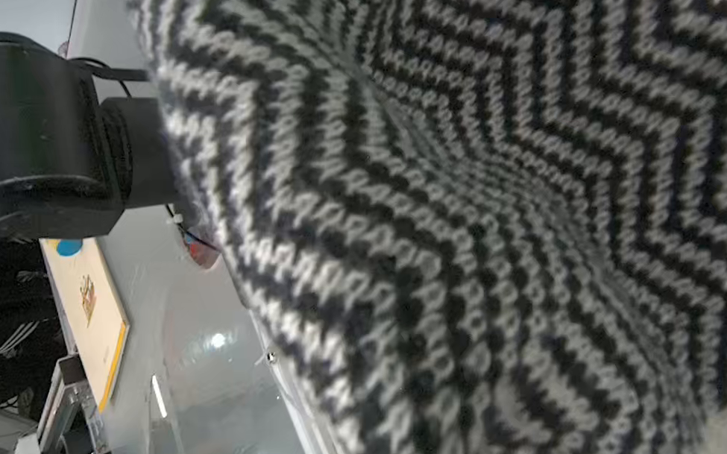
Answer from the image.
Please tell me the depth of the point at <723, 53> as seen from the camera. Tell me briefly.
The depth is 12.4 cm.
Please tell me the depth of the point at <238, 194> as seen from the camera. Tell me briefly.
The depth is 9.9 cm.
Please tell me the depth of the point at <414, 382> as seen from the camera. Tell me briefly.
The depth is 8.0 cm.
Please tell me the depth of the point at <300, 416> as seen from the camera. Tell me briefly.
The depth is 31.9 cm.
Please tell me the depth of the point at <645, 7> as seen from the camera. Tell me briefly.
The depth is 13.4 cm.
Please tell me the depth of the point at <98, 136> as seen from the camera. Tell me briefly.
The depth is 27.4 cm.
